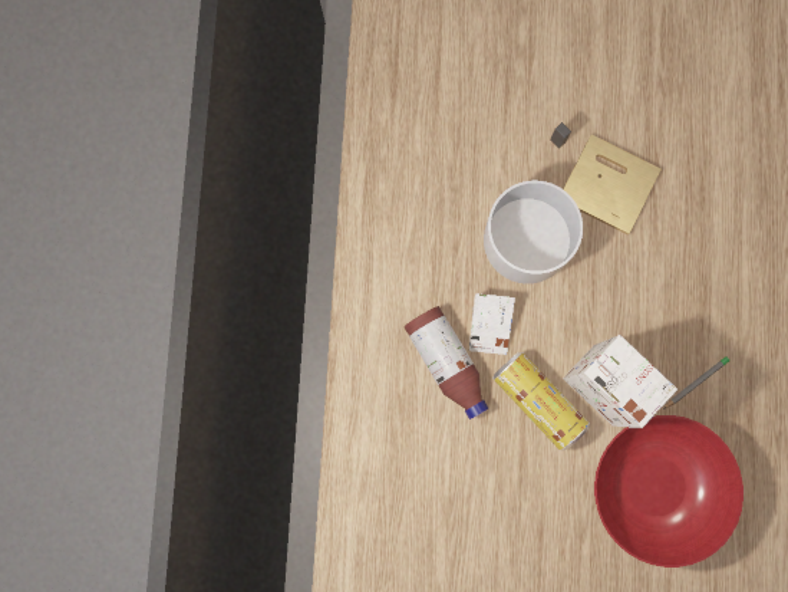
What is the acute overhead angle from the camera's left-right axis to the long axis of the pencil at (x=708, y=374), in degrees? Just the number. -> 37
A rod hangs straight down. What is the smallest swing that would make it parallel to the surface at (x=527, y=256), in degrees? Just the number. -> 90
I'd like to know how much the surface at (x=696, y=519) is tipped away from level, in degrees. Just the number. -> 40
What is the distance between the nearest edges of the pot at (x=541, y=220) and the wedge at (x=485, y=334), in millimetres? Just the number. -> 28
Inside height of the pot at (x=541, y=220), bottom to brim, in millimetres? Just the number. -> 83
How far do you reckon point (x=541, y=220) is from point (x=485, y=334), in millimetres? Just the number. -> 176
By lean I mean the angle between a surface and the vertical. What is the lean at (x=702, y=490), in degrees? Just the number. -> 55
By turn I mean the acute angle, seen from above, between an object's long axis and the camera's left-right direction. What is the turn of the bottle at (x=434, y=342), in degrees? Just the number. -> 60
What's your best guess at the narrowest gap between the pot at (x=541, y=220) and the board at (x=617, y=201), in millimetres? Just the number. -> 11
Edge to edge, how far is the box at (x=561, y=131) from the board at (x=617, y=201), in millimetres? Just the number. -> 26
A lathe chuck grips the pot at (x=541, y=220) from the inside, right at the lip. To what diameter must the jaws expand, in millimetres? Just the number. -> 115
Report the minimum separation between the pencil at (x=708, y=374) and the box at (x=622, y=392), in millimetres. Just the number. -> 33
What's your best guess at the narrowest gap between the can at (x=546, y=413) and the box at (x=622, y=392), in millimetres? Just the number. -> 19
